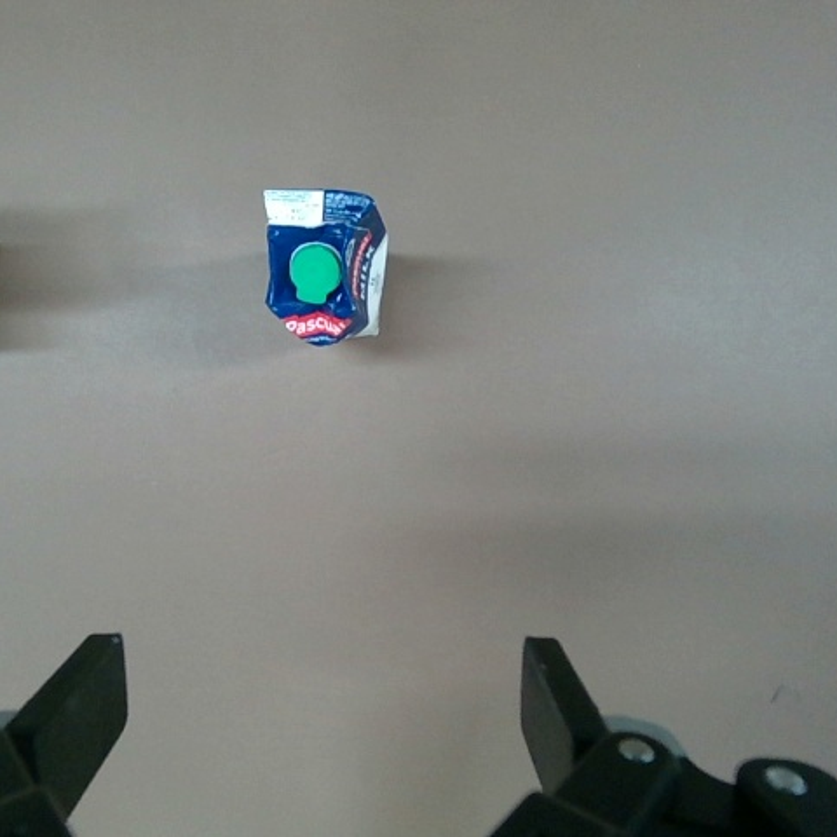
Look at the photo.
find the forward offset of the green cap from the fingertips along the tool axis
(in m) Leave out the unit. 0.262
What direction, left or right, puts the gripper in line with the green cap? left
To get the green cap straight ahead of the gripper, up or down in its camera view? up
